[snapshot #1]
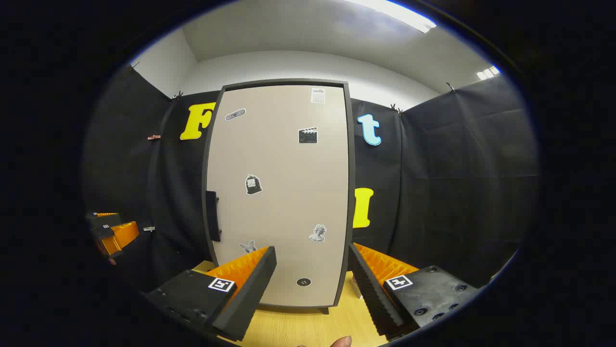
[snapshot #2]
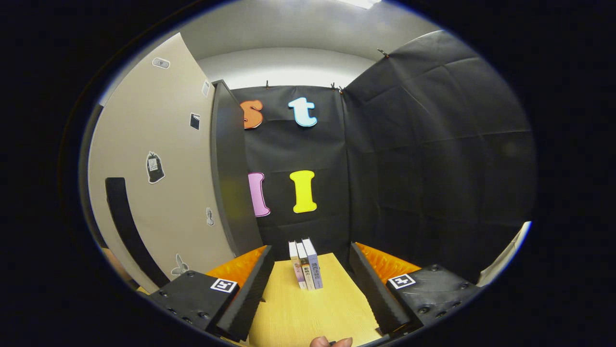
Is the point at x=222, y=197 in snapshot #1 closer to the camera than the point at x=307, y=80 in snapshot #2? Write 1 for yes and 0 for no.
1
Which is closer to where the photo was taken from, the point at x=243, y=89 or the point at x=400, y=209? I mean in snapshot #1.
The point at x=243, y=89
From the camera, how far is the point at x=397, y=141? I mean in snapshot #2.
About 229mm
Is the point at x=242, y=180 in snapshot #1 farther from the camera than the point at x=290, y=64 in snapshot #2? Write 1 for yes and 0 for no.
0
